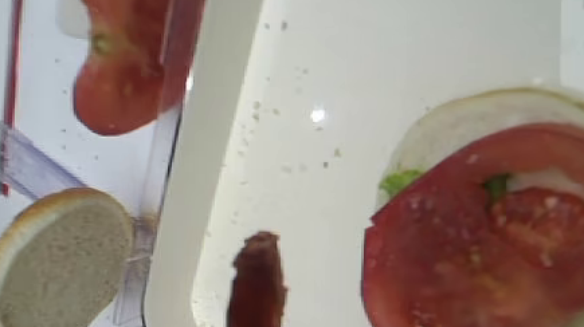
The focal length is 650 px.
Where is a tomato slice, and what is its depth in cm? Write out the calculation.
Location: (477, 280)
Endpoints: (435, 167), (567, 321)
Size in pixels = sqrt((567 - 435)**2 + (321 - 167)**2) = 203 px
Real size ~ 5.7 cm
Depth = focal length * real size / size in pixels = 650 * 5.7 / 203 = 18.3 cm
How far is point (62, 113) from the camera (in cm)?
38.3
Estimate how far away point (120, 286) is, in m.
0.319
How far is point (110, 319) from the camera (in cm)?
39.1
